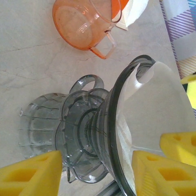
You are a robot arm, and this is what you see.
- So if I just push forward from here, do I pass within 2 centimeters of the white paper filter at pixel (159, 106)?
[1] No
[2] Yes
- 1
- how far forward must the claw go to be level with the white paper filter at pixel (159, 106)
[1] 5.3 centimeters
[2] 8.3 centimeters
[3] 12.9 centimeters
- 1
